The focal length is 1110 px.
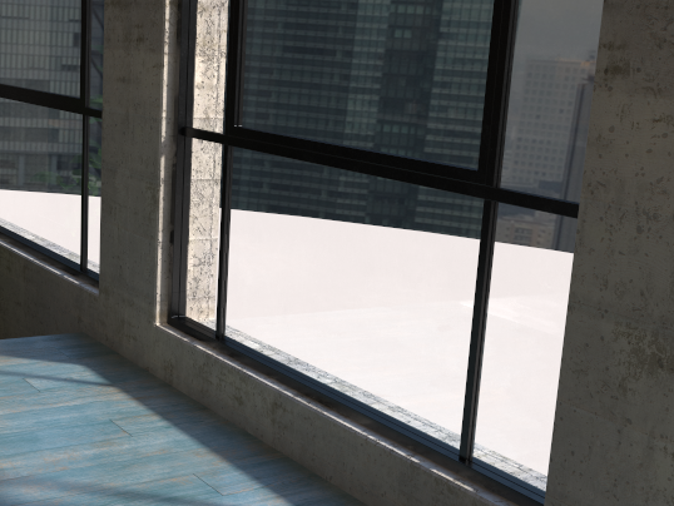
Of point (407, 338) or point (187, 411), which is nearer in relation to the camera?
point (407, 338)

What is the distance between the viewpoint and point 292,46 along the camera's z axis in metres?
3.03

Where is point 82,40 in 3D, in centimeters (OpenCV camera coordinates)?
(-95, -79, 419)

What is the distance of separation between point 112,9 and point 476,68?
1780 millimetres

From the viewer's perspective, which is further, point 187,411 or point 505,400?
point 187,411

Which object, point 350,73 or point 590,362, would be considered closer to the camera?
point 590,362

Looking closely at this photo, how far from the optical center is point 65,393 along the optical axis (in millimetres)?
3422

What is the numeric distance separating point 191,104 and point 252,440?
43.2 inches

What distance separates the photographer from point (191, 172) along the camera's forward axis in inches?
140

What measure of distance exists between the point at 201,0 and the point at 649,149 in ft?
6.06

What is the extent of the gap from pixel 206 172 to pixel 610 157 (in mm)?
1683

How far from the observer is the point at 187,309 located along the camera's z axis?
3.62m

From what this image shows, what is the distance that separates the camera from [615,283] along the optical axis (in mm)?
2053

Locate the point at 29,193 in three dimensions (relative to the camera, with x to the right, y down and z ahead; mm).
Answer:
(-1318, -254, 4768)

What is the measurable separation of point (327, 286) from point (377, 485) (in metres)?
0.56

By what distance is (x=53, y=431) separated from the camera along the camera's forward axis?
3.08m

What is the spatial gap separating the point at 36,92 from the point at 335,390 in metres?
2.31

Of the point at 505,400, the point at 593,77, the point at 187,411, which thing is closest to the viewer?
the point at 593,77

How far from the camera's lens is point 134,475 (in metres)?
2.81

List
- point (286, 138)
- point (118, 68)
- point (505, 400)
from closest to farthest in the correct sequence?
point (505, 400), point (286, 138), point (118, 68)

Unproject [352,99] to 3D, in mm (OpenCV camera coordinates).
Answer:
(39, -385, 2820)

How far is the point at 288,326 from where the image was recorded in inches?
123

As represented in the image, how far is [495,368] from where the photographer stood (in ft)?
7.98
